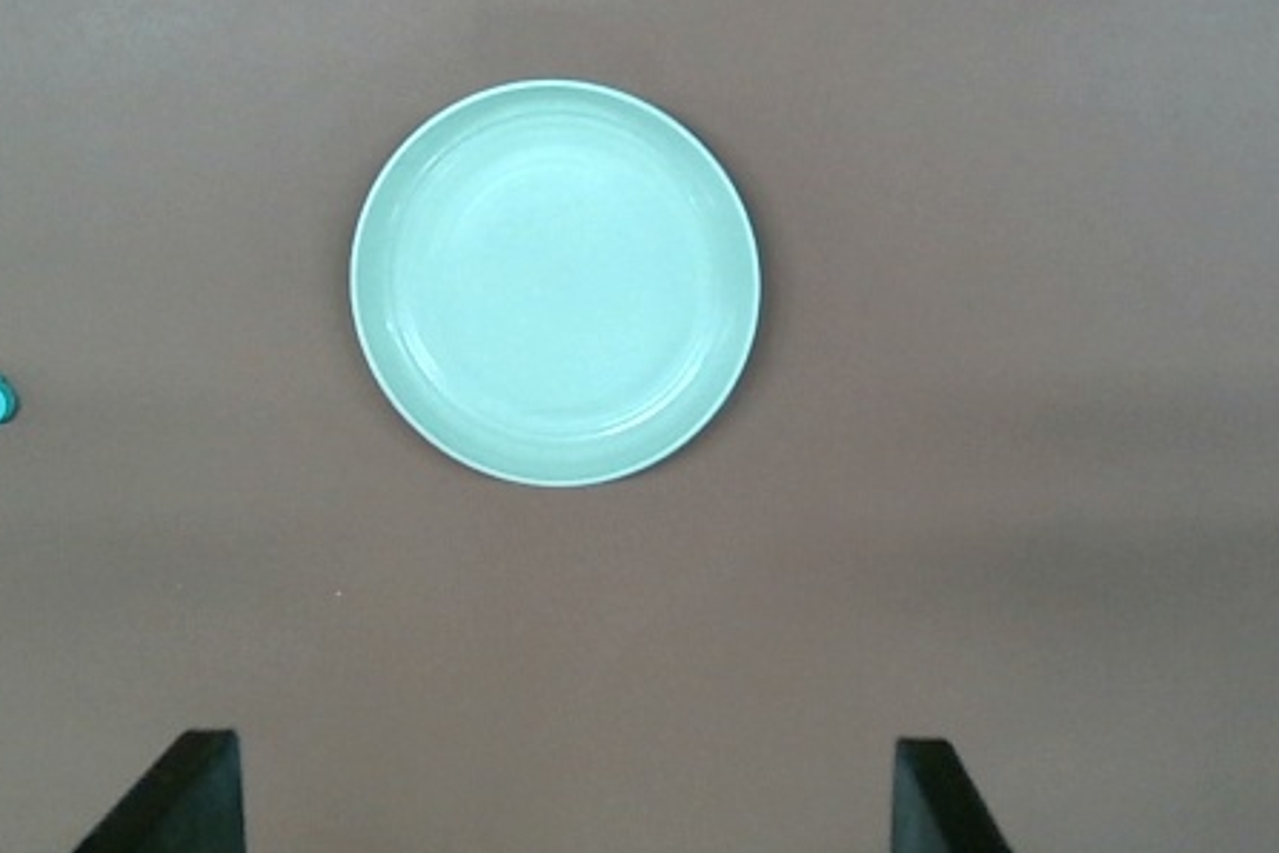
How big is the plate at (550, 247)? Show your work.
Actual size ≈ 19.8 cm
Edge pixels: (353, 283), (759, 283)
Size in pixels = 759 − 353 = 406 px
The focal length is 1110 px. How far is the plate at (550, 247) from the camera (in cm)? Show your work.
Distance = focal length × actual size / size in pixels = 1110 × 19.8 / 406 = 54.1 cm
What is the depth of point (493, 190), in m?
0.548
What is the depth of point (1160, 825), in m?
0.611
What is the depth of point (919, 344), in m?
0.563
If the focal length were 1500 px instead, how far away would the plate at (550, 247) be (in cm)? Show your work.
Distance = focal length × actual size / size in pixels = 1500 × 19.8 / 406 = 73.2 cm
